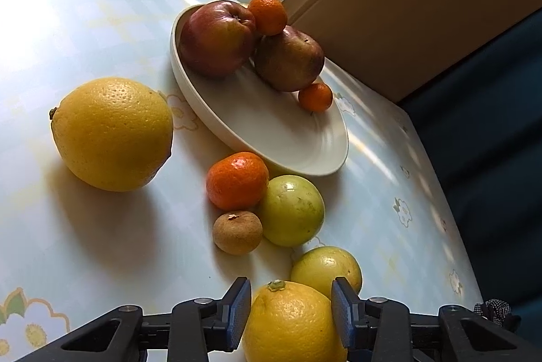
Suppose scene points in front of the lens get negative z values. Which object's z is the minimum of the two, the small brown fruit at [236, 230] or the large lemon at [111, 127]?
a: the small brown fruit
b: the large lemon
a
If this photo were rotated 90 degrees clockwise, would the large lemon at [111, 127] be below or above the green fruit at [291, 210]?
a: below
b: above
b
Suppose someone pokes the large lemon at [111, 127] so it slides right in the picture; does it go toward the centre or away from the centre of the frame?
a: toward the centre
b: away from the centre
a
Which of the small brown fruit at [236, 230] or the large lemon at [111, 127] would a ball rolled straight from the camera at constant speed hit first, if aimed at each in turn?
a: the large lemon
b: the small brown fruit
a
